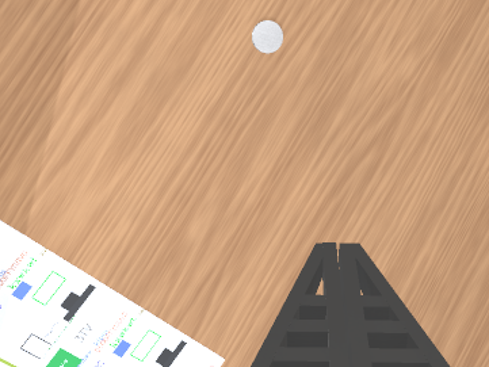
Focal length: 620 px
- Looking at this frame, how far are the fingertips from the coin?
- Distance is 27.8 cm.
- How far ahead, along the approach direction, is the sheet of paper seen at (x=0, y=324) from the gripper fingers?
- 16.3 cm.
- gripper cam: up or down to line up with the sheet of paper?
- It's down.
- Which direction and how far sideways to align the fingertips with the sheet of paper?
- Roughly 18.4 cm to the left.
